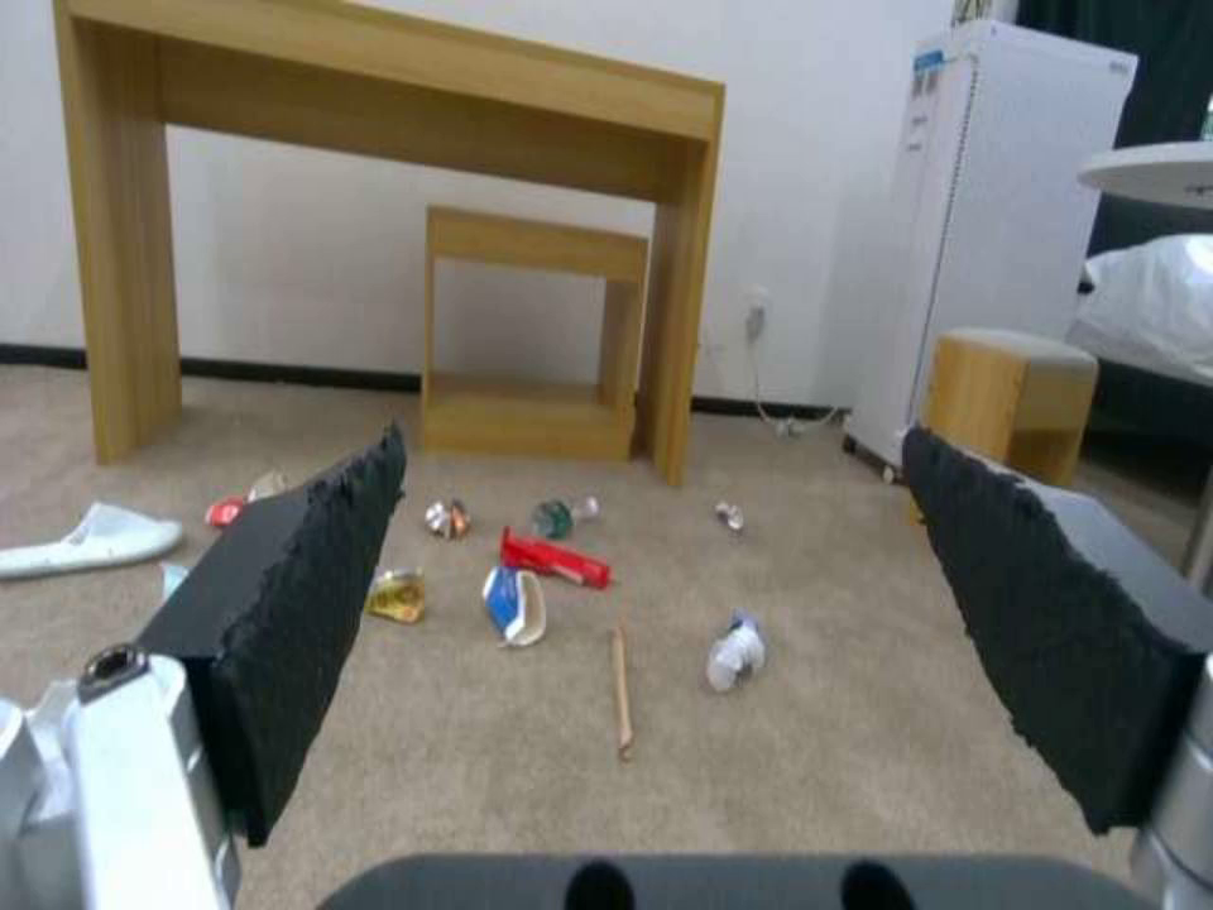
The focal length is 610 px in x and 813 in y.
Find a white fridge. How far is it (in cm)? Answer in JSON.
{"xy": [1012, 105], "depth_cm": 165.2}
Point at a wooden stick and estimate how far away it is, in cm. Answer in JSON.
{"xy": [617, 640], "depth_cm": 98.5}
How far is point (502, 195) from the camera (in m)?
1.945
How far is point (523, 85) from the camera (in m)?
1.328
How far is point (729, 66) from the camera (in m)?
2.022
